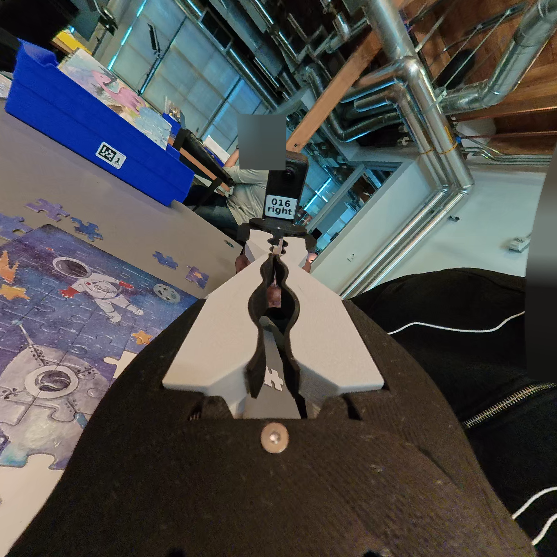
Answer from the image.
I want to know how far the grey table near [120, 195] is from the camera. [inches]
16.2 inches or so.
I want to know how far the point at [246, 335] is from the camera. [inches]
3.1 inches or so.
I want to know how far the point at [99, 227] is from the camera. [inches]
11.5 inches or so.
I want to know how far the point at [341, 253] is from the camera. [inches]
129.5 inches or so.
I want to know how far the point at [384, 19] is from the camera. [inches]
79.6 inches or so.
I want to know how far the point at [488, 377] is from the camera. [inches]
9.5 inches or so.
